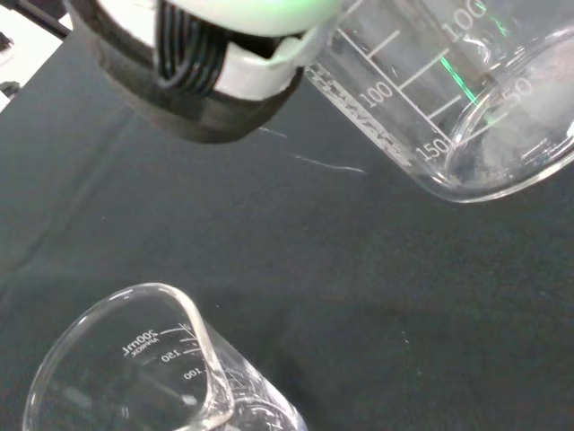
how much farther the spot at <309, 136> is than the spot at <472, 258> (centimeters) ... 11.6
direct distance the spot at <290, 214>–the spot at <347, 395> (centimeters) ... 12.8
distance from the spot at <472, 258> to the spot at <419, 250> (centimeters) ... 2.7
